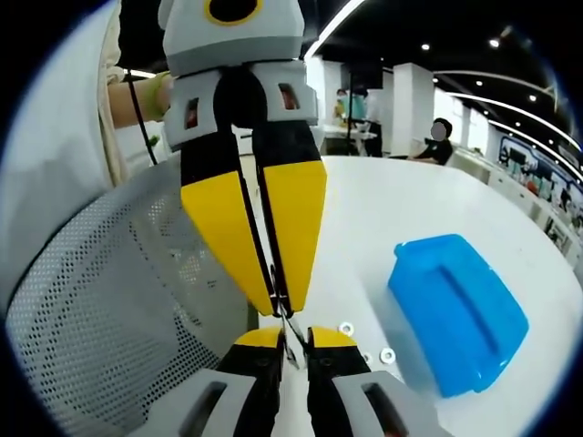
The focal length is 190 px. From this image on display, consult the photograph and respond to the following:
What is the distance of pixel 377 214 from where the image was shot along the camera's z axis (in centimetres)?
33.3

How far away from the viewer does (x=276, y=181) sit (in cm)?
5.9

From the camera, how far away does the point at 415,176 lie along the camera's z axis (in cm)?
55.6

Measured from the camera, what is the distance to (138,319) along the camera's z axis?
11.4 centimetres

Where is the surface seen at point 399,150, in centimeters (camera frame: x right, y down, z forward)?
(213.2, -169.3, 323.9)

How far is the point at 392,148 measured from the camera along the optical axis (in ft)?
11.377

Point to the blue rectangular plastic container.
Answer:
(455,310)

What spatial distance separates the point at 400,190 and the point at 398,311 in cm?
36.8

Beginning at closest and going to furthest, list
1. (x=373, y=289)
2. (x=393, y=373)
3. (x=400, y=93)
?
(x=393, y=373) < (x=373, y=289) < (x=400, y=93)

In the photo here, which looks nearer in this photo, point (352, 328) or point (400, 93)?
point (352, 328)

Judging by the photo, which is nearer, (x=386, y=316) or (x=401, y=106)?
(x=386, y=316)

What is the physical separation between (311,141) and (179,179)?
6.99 inches

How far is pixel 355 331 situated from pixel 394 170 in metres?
0.615

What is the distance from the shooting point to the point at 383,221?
31.3cm

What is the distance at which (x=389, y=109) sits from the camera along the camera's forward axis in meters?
3.228

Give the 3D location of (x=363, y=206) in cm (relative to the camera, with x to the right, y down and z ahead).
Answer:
(13.5, -5.5, 36.0)

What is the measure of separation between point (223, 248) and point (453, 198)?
60.8 cm

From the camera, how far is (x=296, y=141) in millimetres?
63
